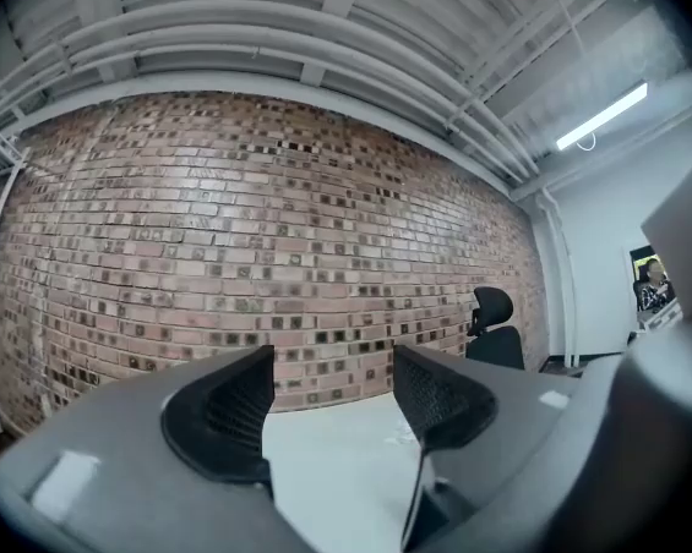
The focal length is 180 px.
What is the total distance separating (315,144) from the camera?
80.9 cm

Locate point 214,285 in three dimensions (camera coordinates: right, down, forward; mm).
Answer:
(-454, 39, 556)

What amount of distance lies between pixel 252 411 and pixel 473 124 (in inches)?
75.59

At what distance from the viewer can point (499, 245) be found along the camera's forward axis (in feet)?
4.64

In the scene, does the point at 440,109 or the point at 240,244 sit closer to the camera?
the point at 240,244

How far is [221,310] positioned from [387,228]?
81.0 centimetres

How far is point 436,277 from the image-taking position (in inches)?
38.81

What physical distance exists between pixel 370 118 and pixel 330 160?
0.60 metres

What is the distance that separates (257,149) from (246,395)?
955 mm

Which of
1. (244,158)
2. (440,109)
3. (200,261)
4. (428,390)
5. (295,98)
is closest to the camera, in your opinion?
(428,390)

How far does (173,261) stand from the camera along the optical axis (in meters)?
0.50

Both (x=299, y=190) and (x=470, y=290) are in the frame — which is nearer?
(x=299, y=190)

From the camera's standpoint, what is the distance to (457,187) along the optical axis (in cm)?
127.7

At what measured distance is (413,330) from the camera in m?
0.86

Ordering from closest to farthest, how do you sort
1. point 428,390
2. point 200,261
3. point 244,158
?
point 428,390, point 200,261, point 244,158

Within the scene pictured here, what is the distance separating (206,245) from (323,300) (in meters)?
0.49

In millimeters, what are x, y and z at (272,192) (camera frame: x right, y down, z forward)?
(-306, -350, 688)

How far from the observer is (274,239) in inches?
26.25

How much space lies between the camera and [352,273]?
30.64 inches

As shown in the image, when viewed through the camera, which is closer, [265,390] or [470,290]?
[265,390]

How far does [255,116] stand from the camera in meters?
0.69

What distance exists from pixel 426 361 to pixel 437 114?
168.7 centimetres

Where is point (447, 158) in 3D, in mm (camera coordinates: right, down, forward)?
(908, -1013, 1324)
